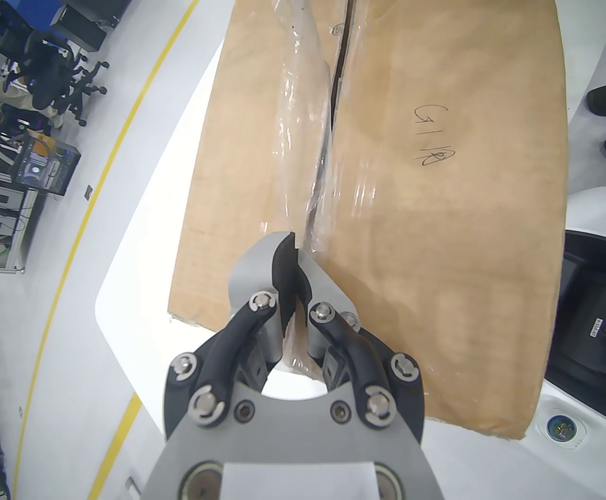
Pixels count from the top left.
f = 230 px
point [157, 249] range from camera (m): 0.457
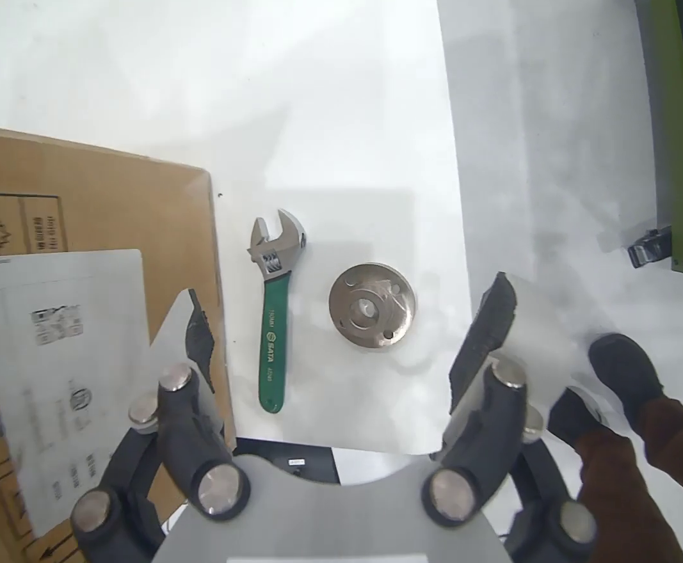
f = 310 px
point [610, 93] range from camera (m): 0.606
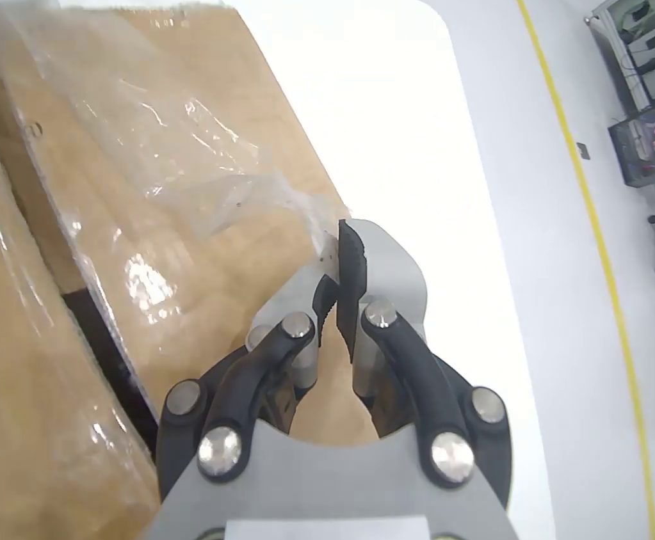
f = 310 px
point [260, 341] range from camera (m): 0.082
